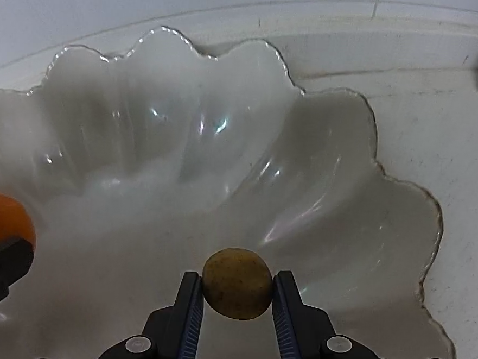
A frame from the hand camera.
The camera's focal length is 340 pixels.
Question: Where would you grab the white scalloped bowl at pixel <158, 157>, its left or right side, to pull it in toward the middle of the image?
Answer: right

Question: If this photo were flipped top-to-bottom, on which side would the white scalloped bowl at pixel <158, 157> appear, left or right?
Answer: left

